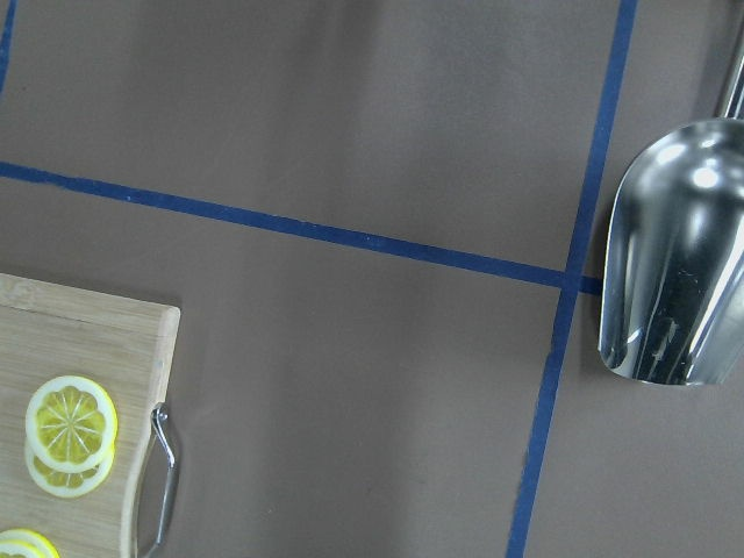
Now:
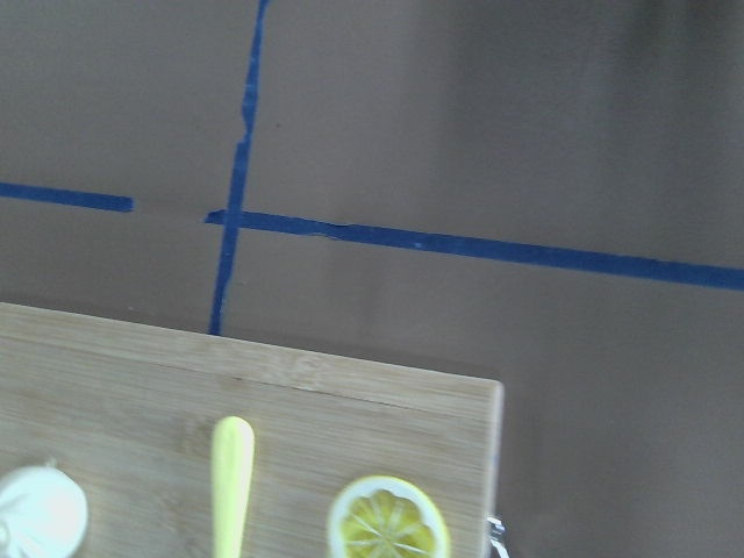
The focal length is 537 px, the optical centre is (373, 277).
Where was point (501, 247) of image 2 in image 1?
[190, 203]
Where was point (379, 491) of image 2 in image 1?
[68, 387]
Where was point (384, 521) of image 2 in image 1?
[69, 410]
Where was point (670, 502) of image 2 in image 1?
[289, 399]
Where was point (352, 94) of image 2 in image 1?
[87, 69]
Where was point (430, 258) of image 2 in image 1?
[136, 209]
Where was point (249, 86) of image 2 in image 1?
[2, 52]
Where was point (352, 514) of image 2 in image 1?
[46, 405]
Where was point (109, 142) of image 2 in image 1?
out of view
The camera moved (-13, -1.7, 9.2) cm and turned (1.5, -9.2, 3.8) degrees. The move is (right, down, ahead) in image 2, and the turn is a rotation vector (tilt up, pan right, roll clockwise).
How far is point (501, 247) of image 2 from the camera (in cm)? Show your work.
Same point in image 1: (190, 203)
Lens distortion: small
Corrected for the turn = (190, 203) rotated by (-1.5, 9.2, -3.8) degrees = (279, 229)
Disparity in x = 279 - 501 = -222 px
Pixels from centre = 279 - 373 = -94 px
Depth = (focal length * move right - pixels from centre * move ahead) / disparity = (537 * (-13) - (-94) * 9.2) / (-222) = (-6981 - (-864.8)) / (-222) = -6116.2 / (-222) = 27.6 cm
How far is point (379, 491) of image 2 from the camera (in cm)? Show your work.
Same point in image 1: (68, 387)
Lens distortion: small
Corrected for the turn = (68, 387) rotated by (-1.5, 9.2, -3.8) degrees = (180, 409)
Disparity in x = 180 - 379 = -199 px
Pixels from centre = 180 - 373 = -193 px
Depth = (focal length * move right - pixels from centre * move ahead) / disparity = (537 * (-13) - (-193) * 9.2) / (-199) = (-6981 - (-1775.6)) / (-199) = -5205.4 / (-199) = 26.2 cm
